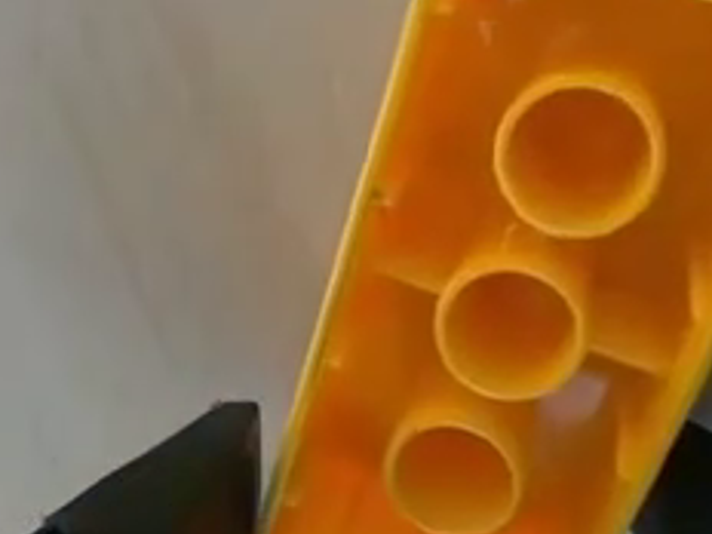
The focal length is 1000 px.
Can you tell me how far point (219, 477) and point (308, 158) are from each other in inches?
1.43

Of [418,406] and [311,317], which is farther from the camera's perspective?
[311,317]

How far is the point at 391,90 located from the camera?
0.08 metres

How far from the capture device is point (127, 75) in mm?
107

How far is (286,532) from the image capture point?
94 mm

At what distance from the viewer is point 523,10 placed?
7.8 centimetres

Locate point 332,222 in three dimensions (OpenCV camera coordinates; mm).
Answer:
(-2, -5, 107)

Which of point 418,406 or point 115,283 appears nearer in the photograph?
point 418,406

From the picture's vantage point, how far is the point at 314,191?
0.11m

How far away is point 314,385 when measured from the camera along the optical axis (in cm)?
8.9

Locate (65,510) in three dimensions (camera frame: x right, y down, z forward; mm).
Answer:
(-22, 19, 76)

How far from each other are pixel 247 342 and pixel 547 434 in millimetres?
41

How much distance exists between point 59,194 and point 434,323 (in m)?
0.05

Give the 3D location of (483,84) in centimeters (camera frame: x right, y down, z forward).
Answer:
(1.0, -1.5, 8.1)

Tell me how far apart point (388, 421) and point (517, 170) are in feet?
0.09

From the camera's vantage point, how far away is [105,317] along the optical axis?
11.9 centimetres

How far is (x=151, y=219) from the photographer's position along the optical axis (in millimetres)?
112

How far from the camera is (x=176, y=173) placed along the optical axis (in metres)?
0.11

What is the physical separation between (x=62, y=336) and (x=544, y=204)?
68mm

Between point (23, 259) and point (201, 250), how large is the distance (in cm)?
2.3
